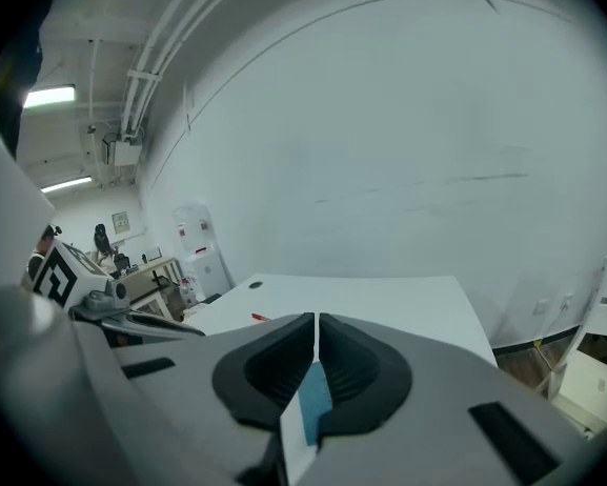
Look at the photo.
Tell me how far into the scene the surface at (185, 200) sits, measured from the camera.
63.6 inches

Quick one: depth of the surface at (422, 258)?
23.7 inches

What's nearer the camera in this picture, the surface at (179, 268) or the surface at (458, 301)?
the surface at (458, 301)

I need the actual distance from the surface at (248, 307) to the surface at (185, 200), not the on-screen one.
68.5 inches

